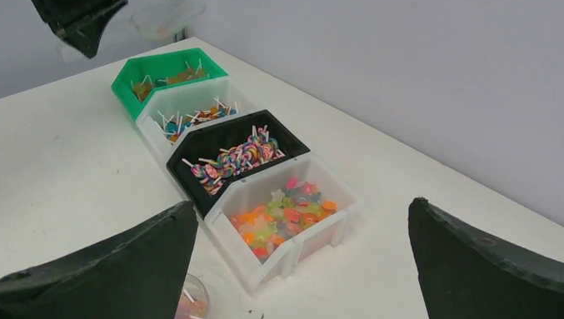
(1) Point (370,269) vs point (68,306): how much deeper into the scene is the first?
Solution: Point (370,269) sits 42.5cm further back.
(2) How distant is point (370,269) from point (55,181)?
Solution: About 47.4cm.
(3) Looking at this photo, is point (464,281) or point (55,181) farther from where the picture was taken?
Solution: Probably point (55,181).
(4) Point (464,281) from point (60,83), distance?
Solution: My estimate is 81.9cm.
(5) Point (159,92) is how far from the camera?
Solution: Maybe 61.4cm.
